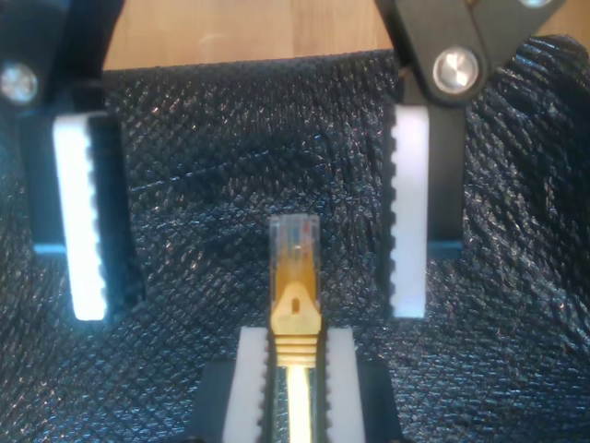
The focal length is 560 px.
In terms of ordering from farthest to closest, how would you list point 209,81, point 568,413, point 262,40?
1. point 262,40
2. point 209,81
3. point 568,413

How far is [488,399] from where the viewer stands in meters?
0.412

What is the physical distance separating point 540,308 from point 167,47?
17.32 inches

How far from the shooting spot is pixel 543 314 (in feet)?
1.393

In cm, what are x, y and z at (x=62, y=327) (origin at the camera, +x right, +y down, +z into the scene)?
(-18.5, 8.3, 43.6)

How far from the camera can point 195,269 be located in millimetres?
439

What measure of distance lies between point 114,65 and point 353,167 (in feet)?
0.987

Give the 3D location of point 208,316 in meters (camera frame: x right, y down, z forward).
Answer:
(-0.071, 0.074, 0.432)

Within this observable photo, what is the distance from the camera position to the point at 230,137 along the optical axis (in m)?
0.458

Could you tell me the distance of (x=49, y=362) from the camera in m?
0.432

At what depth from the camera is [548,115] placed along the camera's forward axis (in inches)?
17.99

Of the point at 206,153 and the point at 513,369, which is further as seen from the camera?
the point at 206,153

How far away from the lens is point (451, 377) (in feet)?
1.368

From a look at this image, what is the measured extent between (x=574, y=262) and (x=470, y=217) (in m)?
0.084

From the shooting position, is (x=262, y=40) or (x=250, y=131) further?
(x=262, y=40)

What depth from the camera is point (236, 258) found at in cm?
44.0

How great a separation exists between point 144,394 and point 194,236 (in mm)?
123

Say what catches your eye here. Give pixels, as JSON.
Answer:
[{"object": "clear plug", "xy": [293, 239]}]
